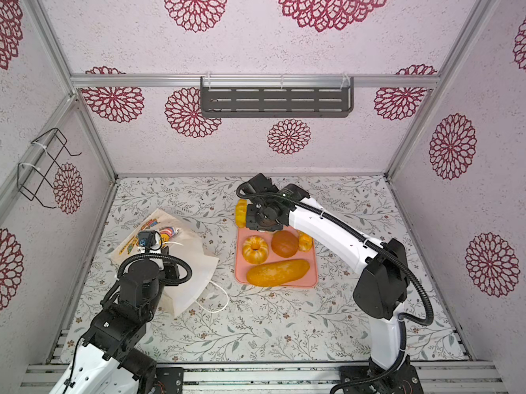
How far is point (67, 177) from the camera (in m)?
0.97
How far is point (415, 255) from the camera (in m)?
1.00
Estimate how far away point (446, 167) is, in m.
0.97
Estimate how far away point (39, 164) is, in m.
0.79
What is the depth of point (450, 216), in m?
0.95
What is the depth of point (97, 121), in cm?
107.5
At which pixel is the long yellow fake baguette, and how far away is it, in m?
(270, 274), 0.896 m
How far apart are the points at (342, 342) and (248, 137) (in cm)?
76.7
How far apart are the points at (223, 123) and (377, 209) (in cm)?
67.0
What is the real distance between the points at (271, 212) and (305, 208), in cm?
7.5
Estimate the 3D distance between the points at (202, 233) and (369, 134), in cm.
74.5
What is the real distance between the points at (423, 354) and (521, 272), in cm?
31.9
